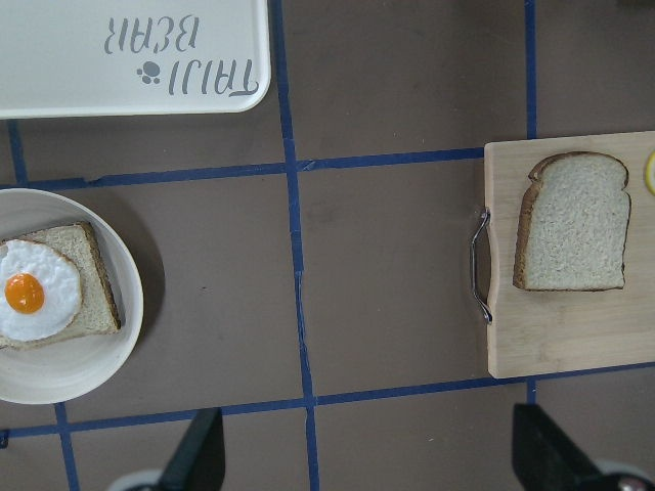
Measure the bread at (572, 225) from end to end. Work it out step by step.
True span ≈ 13.3 cm
Edges: (567, 290), (579, 151)
Span in pixels = √((579 − 567)² + (290 − 151)²) = 140 px
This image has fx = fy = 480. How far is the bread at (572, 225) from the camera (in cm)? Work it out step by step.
Depth = focal length × true span ÷ span in pixels = 480 × 13.3 ÷ 140 = 45.6 cm
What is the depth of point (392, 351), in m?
0.486
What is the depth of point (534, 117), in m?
0.462
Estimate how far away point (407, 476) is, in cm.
51.0
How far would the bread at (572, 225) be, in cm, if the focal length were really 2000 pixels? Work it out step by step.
Depth = focal length × true span ÷ span in pixels = 2000 × 13.3 ÷ 140 = 190.0 cm
